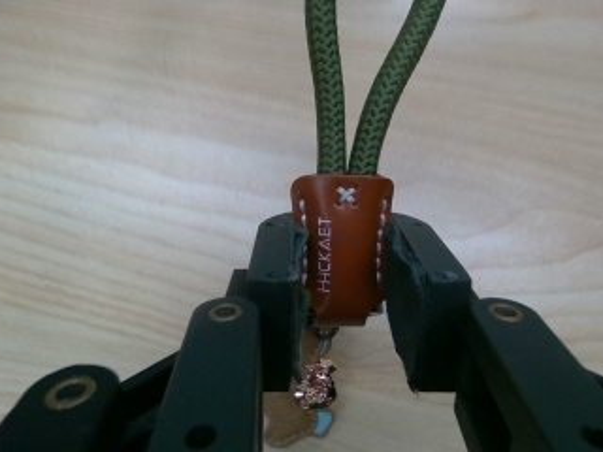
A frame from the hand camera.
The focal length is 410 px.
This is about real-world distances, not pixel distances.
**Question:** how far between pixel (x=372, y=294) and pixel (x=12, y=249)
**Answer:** 15.3 cm

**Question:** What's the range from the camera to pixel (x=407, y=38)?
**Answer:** 9.5 cm

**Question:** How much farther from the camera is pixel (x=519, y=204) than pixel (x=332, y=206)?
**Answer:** 8.0 cm

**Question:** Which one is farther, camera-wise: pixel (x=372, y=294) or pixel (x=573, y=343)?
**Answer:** Pixel (x=573, y=343)

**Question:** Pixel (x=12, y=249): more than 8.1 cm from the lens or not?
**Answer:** Yes

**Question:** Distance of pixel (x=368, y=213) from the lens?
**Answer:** 9.2 cm

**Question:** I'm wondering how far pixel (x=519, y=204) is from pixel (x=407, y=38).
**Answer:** 10.8 cm

